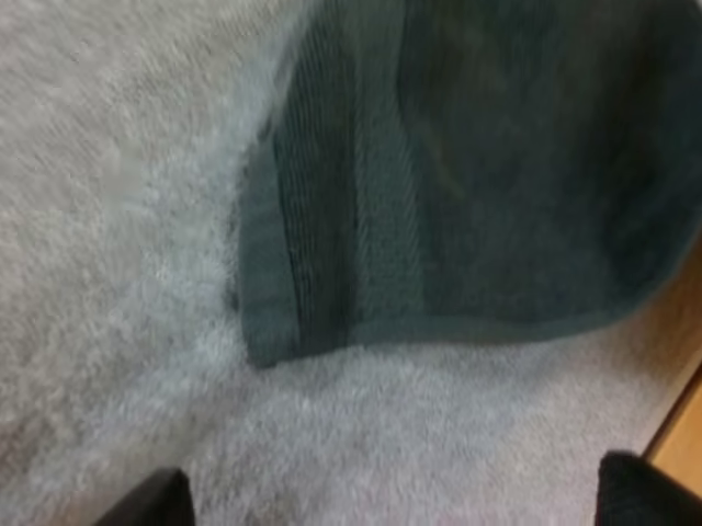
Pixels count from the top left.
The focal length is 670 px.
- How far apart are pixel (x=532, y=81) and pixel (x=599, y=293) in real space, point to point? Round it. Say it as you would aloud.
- ten centimetres
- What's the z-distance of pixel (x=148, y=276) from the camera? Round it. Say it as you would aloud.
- twenty-one centimetres
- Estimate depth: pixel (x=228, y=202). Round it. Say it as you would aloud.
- twenty-three centimetres
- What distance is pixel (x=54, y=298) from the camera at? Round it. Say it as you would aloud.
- twenty centimetres
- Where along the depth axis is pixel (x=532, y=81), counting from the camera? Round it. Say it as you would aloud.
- thirty centimetres
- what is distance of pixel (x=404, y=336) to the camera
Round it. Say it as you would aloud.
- twenty-five centimetres
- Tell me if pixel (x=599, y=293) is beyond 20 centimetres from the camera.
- yes
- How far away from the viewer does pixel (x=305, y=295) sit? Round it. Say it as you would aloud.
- twenty-three centimetres
